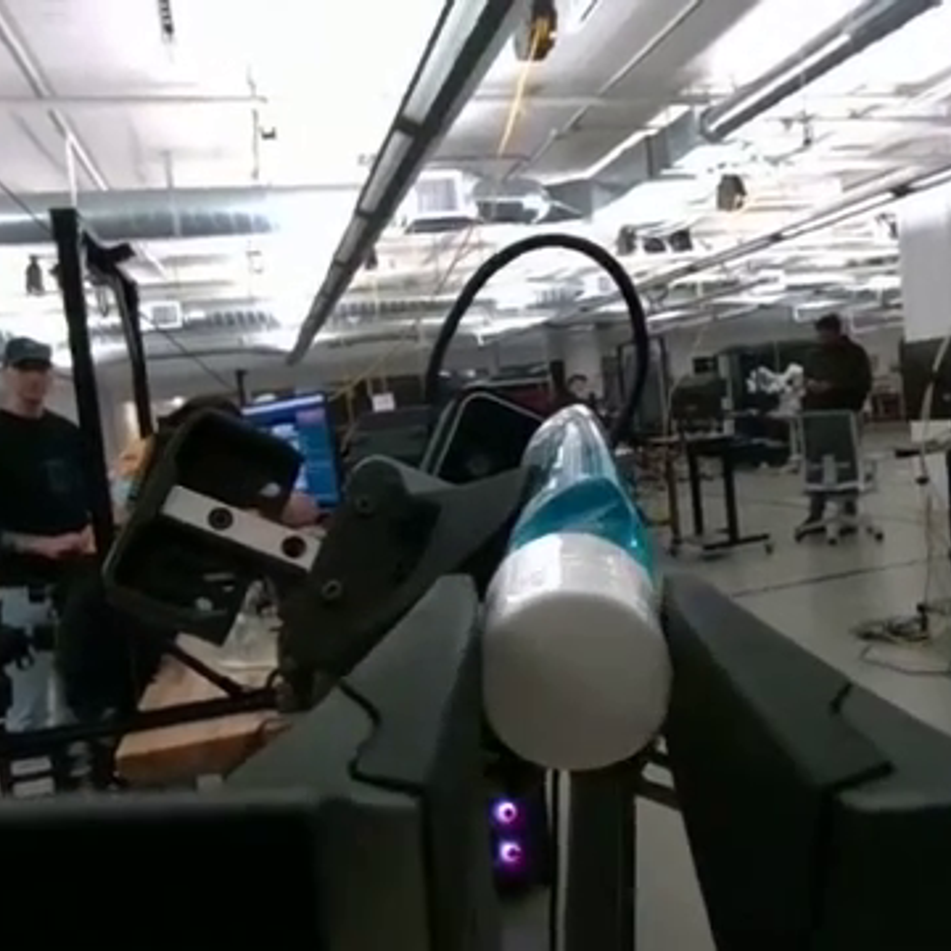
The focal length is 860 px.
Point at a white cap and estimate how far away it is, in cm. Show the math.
Location: (571, 635)
Edge pixels: (577, 534), (577, 770)
Apparent size = 770 - 534 = 236 px
Actual size ≈ 2.7 cm
Distance from the camera = focal length · actual size / apparent size = 860 · 2.7 / 236 = 9.8 cm
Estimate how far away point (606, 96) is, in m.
4.54
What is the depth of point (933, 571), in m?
4.63
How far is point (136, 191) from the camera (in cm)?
490.9
